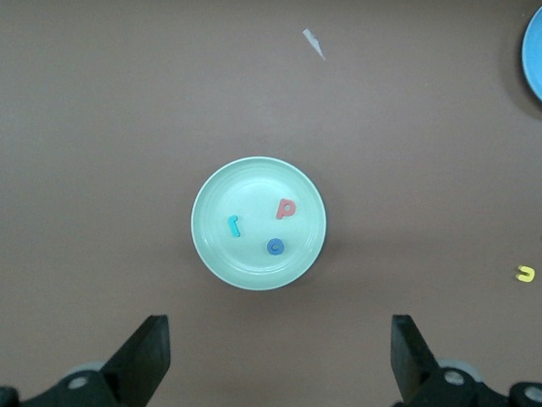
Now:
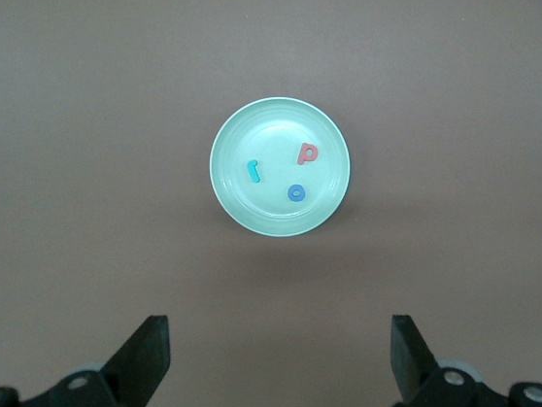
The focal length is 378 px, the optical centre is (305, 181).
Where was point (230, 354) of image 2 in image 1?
out of view
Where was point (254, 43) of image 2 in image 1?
[234, 106]
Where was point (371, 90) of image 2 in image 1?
[344, 149]
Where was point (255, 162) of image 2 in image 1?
[236, 218]
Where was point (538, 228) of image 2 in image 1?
[507, 276]
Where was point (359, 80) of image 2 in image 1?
[333, 139]
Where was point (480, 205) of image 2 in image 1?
[451, 255]
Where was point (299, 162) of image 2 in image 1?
[278, 217]
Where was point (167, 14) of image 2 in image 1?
[153, 80]
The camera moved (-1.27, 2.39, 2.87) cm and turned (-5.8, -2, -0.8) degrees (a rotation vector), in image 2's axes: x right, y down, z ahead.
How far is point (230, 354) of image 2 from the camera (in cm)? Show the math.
Same point in image 1: out of view, so can't triangulate
Depth by eye ≈ 59.8 cm
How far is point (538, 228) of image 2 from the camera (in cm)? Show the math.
Same point in image 1: (507, 276)
Lens distortion: small
Corrected for the turn = (507, 276) rotated by (5.8, 2, 0.8) degrees = (519, 240)
Disparity in x = 519 − 538 = -19 px
Pixels from centre = 519 − 305 = 214 px
Depth = (focal length × move right − pixels from centre × move ahead) / disparity = (378 × (-1.27) − 214 × 2.87) / (-19) = (-480.06 − 614.18) / (-19) = -1094.24 / (-19) = 57.6 cm
